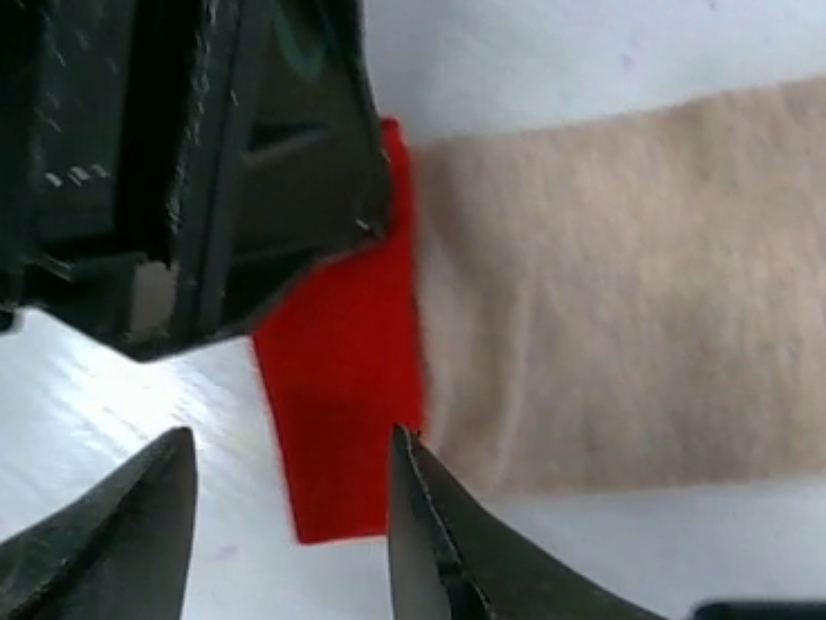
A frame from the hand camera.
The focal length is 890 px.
[request] Would shifting the gripper slightly rightward, as seen by the camera, bring it nearer to the beige sock near (705, 295)?
[A] yes
[B] no
[reply] [A] yes
[request] If the column index for the beige sock near (705, 295) were accidentally copied from the flat red cuff near (342, 374), would it be too large or too small, with columns numbered left to right?
[A] too small
[B] too large
[reply] [A] too small
